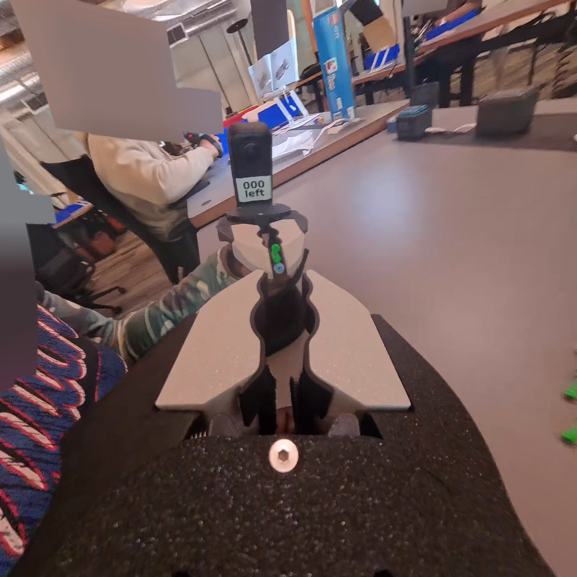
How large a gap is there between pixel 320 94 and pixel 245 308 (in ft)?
15.544

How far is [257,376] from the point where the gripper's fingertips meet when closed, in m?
0.082

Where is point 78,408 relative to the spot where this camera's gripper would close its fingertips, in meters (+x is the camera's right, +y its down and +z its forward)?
(-0.167, 0.104, 0.049)

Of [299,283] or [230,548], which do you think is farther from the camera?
[299,283]

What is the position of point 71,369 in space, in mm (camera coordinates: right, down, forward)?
(-194, 72, 216)

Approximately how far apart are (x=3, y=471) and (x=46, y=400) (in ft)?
0.167

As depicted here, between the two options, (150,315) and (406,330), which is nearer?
(406,330)

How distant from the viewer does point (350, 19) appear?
439.9 cm

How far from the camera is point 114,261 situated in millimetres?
3488

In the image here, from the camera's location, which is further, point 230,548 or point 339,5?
point 339,5

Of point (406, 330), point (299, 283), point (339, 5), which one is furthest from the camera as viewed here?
point (339, 5)

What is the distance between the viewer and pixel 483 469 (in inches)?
2.06

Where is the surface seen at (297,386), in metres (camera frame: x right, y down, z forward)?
(0.009, 0.094, 0.234)

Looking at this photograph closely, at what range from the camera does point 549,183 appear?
0.307 m

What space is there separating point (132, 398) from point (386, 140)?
785mm

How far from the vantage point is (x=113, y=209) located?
90.6cm

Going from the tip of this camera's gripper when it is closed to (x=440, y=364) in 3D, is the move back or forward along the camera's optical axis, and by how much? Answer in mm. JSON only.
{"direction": "forward", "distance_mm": 58}

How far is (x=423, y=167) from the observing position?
1.518ft

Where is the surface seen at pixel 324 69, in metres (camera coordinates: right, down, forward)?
(0.105, -0.645, 0.713)

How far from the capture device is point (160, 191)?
81.8 centimetres

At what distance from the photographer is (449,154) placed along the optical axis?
46.2 centimetres

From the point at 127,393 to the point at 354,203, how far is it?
472 millimetres

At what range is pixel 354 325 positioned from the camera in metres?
0.090

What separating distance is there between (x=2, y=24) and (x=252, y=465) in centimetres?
550.7

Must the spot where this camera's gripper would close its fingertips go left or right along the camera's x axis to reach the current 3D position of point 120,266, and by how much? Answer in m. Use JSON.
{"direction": "left", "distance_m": 2.199}

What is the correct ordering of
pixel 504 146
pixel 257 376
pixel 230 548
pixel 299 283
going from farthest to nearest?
1. pixel 504 146
2. pixel 299 283
3. pixel 257 376
4. pixel 230 548
